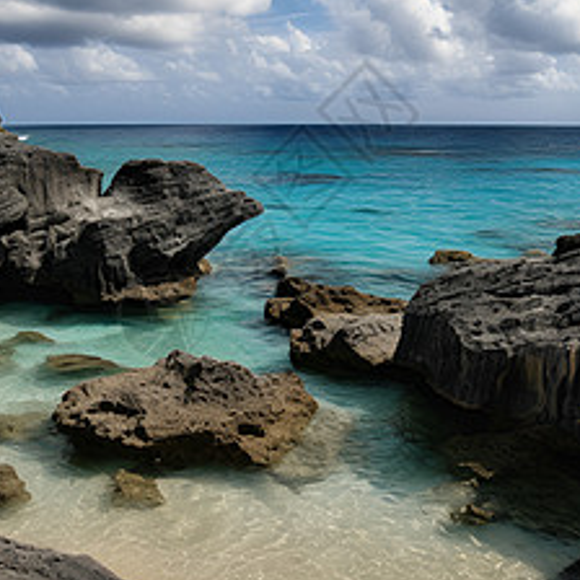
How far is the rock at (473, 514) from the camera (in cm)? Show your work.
Opposite edges: (451, 513), (496, 514)
Physical size ≈ 36.2 cm
Size in pixels = √((496 - 451)² + (514 - 513)²) = 45 px
Focal length ≈ 600 px
Distance = focal length × physical size / size in pixels = 600 × 36.2 / 45 = 482.7 cm
